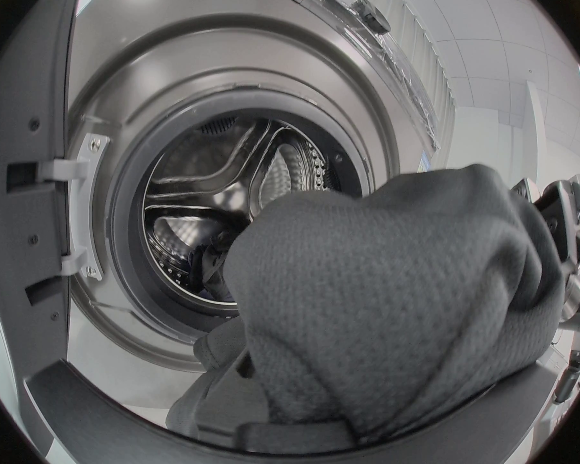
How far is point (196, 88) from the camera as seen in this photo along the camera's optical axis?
91mm

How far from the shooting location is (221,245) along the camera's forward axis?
1.097 ft

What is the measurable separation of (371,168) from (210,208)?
36.4 cm

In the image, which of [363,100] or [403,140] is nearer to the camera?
[363,100]

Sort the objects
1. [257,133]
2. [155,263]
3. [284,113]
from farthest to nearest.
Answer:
1. [257,133]
2. [155,263]
3. [284,113]

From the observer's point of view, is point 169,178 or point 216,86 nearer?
point 216,86

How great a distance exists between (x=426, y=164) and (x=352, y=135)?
0.231m

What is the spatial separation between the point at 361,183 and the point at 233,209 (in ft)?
1.063

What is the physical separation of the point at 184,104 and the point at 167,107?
1.5 centimetres

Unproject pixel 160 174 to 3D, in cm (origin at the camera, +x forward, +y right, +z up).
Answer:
(31.4, -30.1, 13.3)

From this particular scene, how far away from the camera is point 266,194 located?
1.495 feet

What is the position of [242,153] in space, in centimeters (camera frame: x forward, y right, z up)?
(37.0, -11.5, 19.0)

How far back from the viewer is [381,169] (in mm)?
213

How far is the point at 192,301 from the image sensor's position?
8.49 inches

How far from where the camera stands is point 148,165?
0.095 metres

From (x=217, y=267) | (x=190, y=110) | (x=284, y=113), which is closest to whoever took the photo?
(x=190, y=110)

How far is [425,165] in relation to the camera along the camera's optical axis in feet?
0.872

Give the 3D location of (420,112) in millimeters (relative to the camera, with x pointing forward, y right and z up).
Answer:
(194, 220, 199)

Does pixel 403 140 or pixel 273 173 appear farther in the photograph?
pixel 273 173

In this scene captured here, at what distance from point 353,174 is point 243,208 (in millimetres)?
308

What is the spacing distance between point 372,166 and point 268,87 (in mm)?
165

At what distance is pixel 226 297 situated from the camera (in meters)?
0.265

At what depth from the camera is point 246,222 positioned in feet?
1.475
